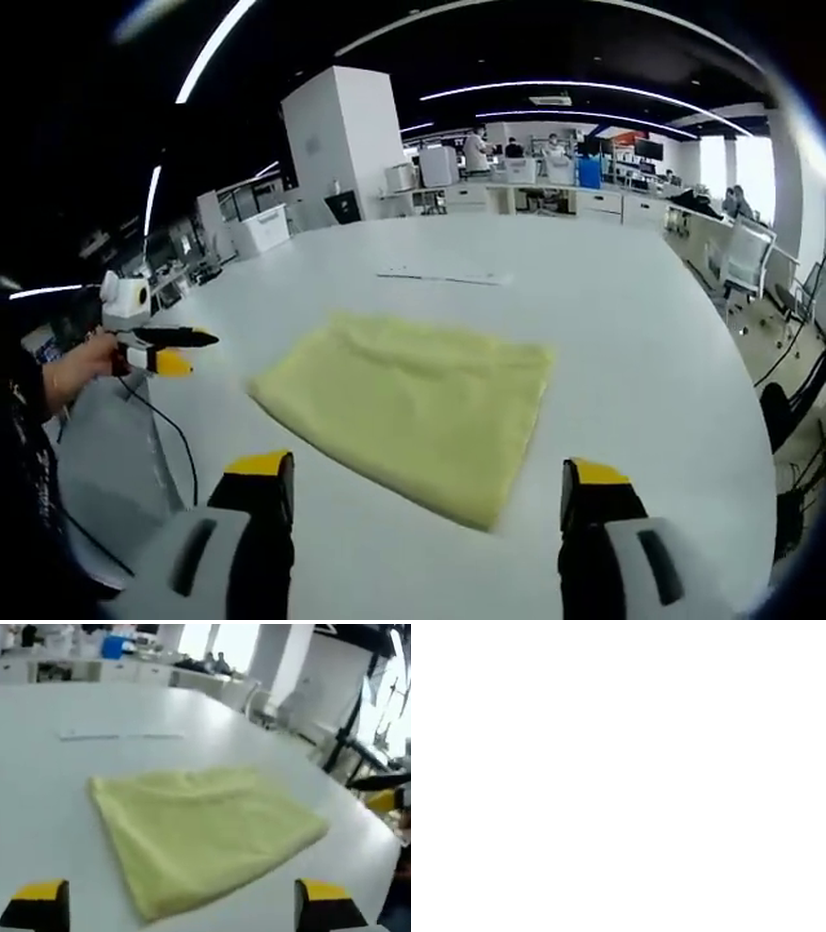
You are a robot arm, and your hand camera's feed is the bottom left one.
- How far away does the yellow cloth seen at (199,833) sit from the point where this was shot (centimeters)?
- About 28.0 centimeters.
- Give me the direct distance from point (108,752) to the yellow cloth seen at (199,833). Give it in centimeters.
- I'd say 23.2 centimeters.
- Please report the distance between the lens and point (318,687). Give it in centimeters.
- About 415.6 centimeters from the camera.
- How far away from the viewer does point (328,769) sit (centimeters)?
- 89.9 centimeters from the camera.
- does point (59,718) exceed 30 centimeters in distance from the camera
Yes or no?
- yes
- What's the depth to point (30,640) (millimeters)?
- Estimated at 3641 millimeters.
